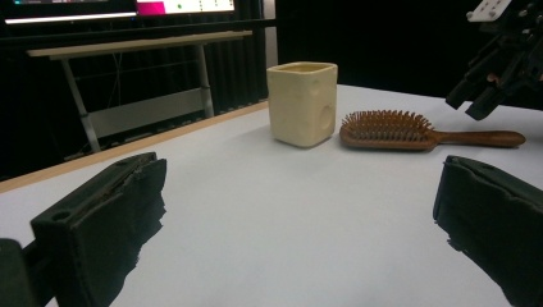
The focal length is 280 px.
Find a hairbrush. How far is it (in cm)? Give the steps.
Pixel: (386, 129)
Edges: (341, 127), (523, 136)
Apparent size = sqrt((523 - 341)**2 + (136 - 127)**2) = 182 px
True size ~ 23.7 cm
Distance = focal length * true size / apparent size = 280 * 23.7 / 182 = 36.5 cm
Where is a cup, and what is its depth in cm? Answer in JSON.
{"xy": [302, 81], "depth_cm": 35.9}
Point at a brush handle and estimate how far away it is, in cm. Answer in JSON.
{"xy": [498, 138], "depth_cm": 36.9}
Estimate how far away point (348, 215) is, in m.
0.267
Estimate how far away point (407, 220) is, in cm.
25.5
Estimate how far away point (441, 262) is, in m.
0.210
